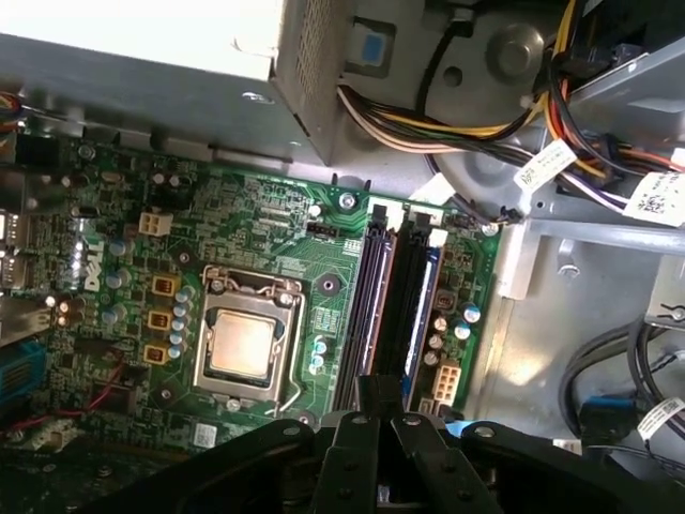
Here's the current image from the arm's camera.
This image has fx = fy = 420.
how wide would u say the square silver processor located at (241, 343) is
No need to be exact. Approximately 31 millimeters.
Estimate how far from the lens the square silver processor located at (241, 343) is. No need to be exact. The camera is 215 millimeters from the square silver processor located at (241, 343).
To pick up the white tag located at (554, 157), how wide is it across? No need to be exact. Best guess: 13 millimeters.
